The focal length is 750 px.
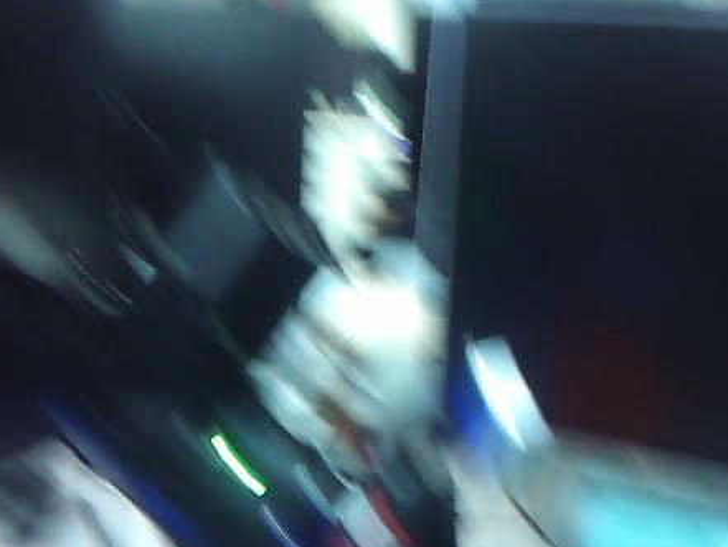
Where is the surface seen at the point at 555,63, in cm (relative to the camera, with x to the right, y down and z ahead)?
(13.0, -14.3, 50.3)

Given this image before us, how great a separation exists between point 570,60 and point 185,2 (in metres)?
0.501

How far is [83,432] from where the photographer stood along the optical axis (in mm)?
271

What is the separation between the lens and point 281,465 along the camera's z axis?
0.853 ft

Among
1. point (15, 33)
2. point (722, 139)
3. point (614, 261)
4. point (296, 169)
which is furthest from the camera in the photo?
point (296, 169)

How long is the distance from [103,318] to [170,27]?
0.647 m

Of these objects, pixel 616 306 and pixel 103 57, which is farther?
pixel 103 57

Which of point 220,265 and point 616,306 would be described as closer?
point 220,265

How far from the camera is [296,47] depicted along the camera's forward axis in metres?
0.858

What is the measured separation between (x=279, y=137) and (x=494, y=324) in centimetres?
42.3

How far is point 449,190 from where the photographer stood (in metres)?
0.551

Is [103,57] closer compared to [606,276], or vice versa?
[606,276]

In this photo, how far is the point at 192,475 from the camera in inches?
10.30

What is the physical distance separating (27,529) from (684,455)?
1.867ft

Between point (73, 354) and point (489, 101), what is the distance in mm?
358

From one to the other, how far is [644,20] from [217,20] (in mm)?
521

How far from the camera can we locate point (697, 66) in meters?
0.473

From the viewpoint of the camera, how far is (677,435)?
1.742 ft

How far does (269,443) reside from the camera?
266 mm

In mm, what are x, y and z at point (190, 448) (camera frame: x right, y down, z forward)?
(-59, 60, 264)

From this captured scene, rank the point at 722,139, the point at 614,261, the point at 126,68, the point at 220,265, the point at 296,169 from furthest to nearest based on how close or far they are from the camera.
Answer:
the point at 296,169 → the point at 126,68 → the point at 614,261 → the point at 722,139 → the point at 220,265

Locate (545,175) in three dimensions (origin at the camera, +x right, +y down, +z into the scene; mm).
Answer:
(128, -69, 523)

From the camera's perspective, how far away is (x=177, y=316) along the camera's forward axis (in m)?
0.271
